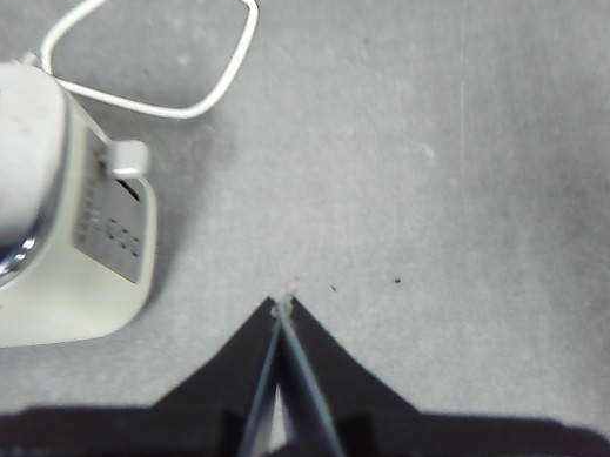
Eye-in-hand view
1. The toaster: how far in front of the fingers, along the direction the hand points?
15.5 cm
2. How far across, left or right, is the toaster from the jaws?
left: 14.1 cm
